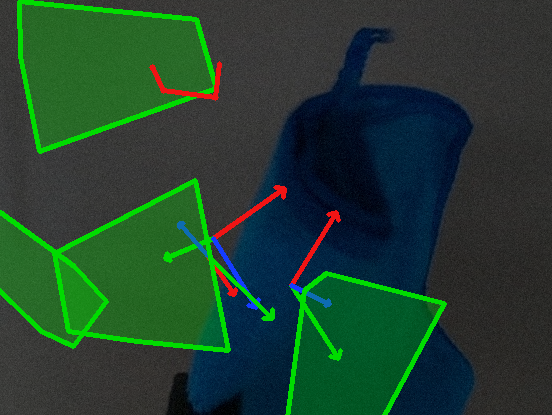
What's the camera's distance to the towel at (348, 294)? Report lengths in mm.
146 mm.
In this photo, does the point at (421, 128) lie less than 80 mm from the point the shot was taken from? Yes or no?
No.
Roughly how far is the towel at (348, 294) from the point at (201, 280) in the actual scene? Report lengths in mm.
481 mm.
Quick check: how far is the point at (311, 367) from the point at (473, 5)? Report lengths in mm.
340 mm.
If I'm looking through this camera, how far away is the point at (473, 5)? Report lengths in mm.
411 mm.
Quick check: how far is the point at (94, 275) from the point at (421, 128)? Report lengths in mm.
627 mm.
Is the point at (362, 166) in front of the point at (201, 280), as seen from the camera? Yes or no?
Yes.
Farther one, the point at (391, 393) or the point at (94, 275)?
The point at (94, 275).
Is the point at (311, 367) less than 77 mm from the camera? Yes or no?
No.
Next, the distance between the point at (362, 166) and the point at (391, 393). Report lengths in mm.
55 mm.
